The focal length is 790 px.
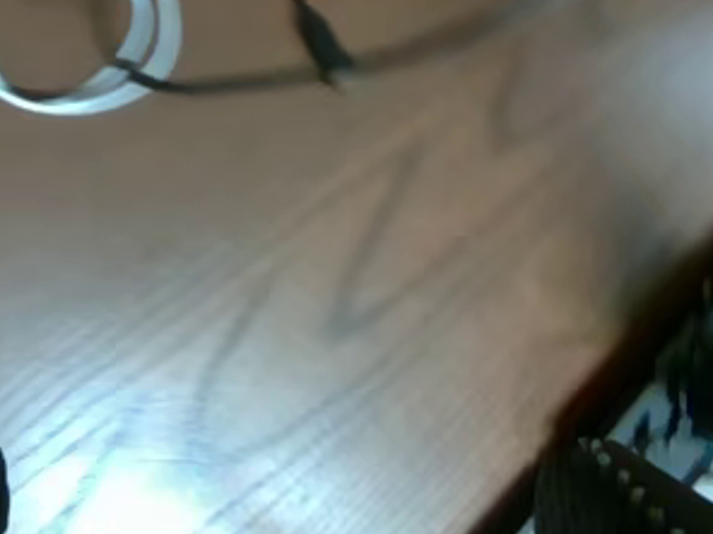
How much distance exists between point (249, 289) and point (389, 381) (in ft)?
0.319

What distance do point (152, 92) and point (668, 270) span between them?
1.170 ft

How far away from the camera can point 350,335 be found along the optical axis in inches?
16.16

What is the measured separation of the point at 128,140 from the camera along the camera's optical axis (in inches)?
13.34

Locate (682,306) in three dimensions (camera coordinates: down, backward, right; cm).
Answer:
(2.5, -53.5, 21.0)

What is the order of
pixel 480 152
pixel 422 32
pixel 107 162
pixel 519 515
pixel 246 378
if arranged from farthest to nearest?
pixel 519 515 → pixel 480 152 → pixel 422 32 → pixel 246 378 → pixel 107 162

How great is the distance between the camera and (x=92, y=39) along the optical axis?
0.325m

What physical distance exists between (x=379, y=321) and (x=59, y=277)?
0.550ft

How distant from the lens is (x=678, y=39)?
513mm

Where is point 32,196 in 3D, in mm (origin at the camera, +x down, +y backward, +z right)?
(-30, -321, -138)

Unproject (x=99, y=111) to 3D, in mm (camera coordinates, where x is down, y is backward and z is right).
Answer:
(-68, -331, -113)

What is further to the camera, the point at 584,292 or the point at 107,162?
the point at 584,292

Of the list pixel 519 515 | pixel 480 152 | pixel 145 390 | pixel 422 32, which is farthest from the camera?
pixel 519 515

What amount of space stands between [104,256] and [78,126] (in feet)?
0.192

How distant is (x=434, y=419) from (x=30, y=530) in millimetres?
216

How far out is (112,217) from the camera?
1.113 ft

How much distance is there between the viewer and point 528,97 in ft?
1.489

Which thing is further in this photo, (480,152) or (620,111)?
(620,111)

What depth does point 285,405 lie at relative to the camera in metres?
0.396

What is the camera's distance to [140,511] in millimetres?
363

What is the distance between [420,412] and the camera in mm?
439

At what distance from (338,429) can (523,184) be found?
0.175 metres

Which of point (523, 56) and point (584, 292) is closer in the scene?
point (523, 56)
